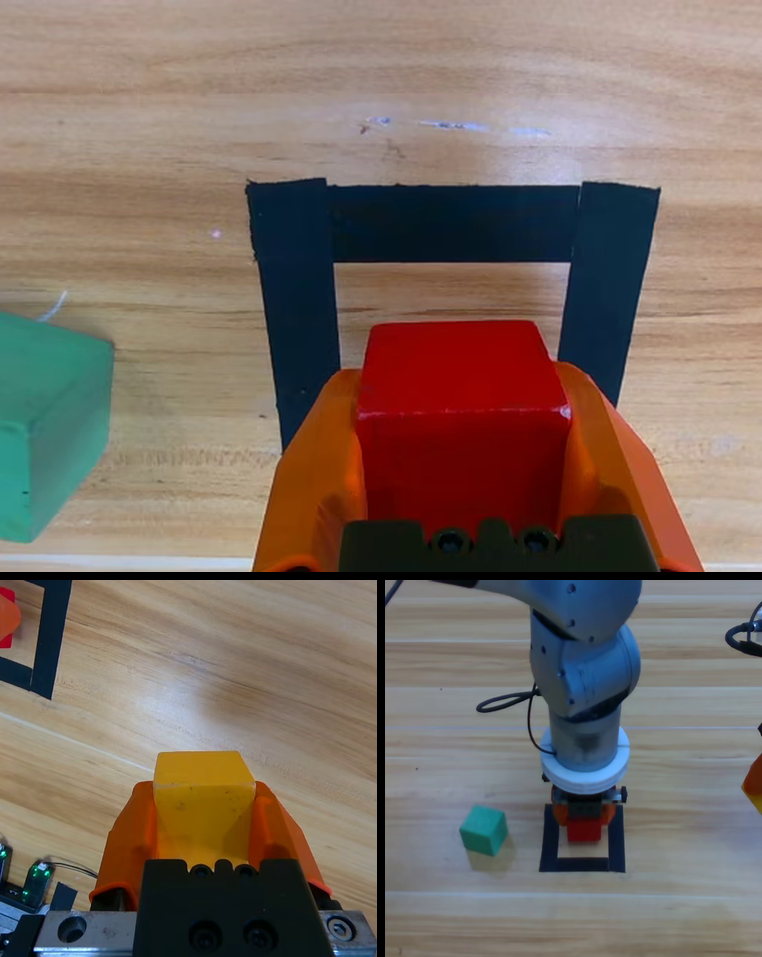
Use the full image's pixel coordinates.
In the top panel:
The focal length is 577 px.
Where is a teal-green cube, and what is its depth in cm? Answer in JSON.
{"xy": [19, 416], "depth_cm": 12.9}
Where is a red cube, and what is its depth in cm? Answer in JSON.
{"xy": [460, 402], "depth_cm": 11.3}
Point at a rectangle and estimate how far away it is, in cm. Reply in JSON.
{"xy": [457, 224], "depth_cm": 14.6}
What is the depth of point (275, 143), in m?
0.138
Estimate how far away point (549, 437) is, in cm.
11.3
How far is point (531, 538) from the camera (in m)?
0.086
